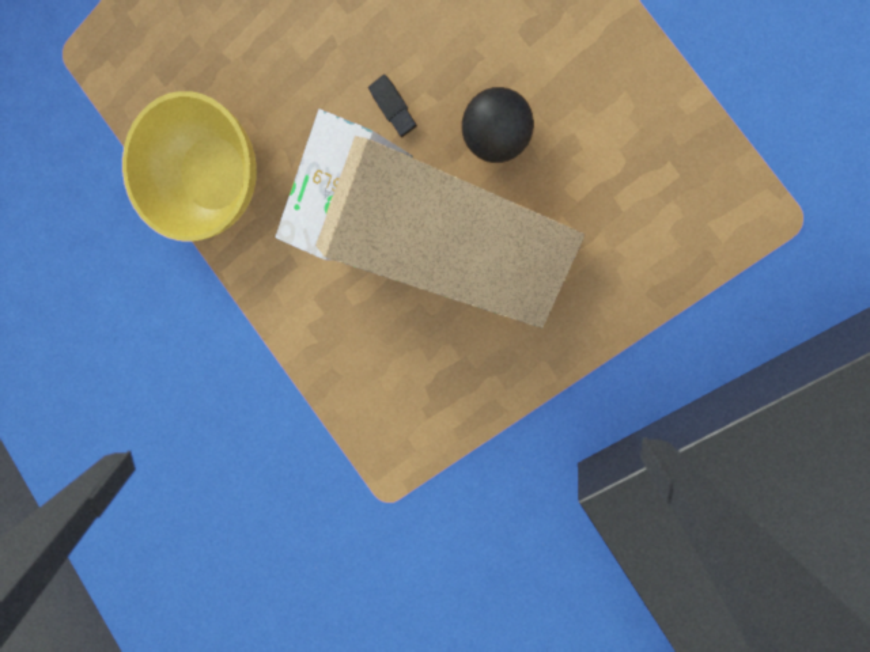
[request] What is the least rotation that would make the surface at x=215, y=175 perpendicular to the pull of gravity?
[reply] roughly 0 degrees
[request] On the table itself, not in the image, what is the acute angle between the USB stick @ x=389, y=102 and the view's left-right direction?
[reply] roughly 57 degrees
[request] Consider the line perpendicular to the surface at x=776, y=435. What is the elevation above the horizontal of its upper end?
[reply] roughly 90 degrees
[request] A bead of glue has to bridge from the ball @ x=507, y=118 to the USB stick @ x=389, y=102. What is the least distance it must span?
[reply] roughly 3.3 cm
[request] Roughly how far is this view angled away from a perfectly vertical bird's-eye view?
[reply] roughly 15 degrees
